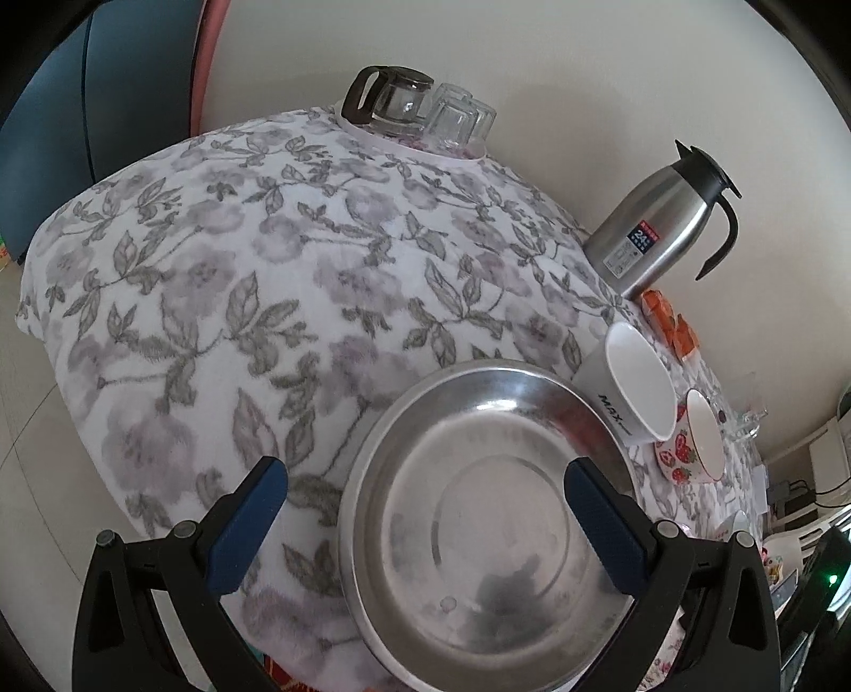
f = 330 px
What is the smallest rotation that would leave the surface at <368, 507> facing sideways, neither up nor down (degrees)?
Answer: around 30 degrees
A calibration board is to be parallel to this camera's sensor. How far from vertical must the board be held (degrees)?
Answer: around 51 degrees
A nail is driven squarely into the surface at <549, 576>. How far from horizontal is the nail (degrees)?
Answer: around 90 degrees
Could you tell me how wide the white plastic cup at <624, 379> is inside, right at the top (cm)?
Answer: around 10.7 cm
